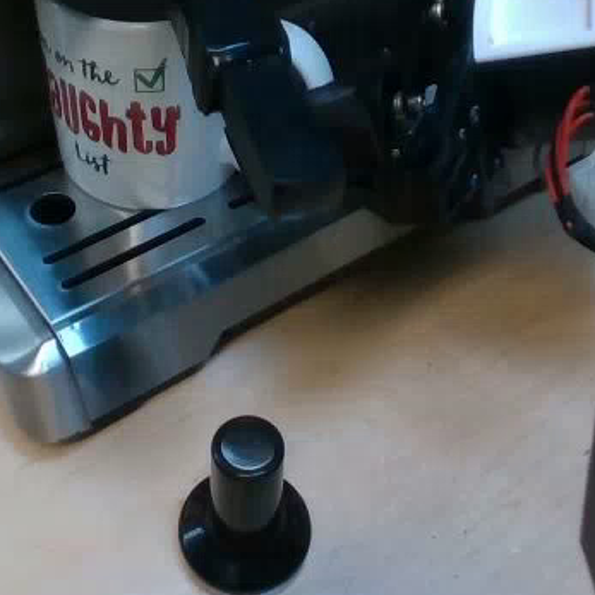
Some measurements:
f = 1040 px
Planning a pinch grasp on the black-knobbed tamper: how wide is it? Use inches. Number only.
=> 1.8
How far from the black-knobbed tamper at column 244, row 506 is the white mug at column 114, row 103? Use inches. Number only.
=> 6.0
